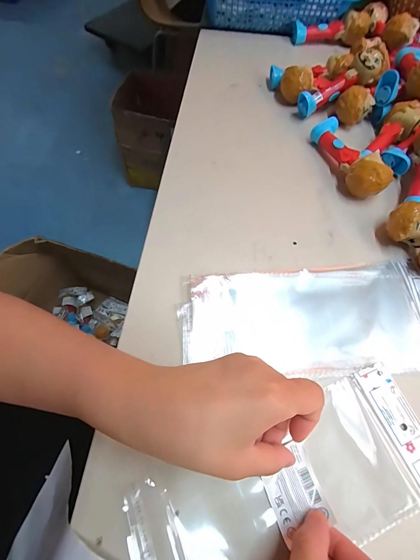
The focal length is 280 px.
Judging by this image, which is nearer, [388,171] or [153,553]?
[153,553]

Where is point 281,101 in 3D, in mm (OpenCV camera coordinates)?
(112, -278, 430)

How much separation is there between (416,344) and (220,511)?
222 millimetres

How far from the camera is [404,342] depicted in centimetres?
25.6

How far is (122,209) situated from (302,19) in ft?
4.03

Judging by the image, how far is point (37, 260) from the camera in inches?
30.69

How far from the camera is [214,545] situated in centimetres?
19.5

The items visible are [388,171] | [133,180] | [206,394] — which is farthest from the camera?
[133,180]

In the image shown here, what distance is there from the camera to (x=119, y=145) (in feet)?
3.64

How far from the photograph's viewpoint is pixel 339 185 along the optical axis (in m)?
0.35

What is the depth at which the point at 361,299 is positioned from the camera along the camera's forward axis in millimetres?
277

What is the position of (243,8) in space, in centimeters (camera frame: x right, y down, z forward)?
(6.0, -49.0, 49.6)

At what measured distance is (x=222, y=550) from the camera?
193 millimetres

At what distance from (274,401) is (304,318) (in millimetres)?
123

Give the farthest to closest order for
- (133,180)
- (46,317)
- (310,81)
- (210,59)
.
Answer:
(133,180) → (210,59) → (310,81) → (46,317)

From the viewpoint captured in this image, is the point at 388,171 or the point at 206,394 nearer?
the point at 206,394

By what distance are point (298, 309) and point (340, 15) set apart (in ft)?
1.88

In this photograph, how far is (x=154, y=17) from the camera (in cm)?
126.1

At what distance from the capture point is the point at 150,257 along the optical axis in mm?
298

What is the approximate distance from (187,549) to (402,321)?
261mm

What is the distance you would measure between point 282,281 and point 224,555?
22.2cm

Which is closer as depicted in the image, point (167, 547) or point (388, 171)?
point (167, 547)

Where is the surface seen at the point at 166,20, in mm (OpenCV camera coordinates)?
(-200, -1197, 1269)
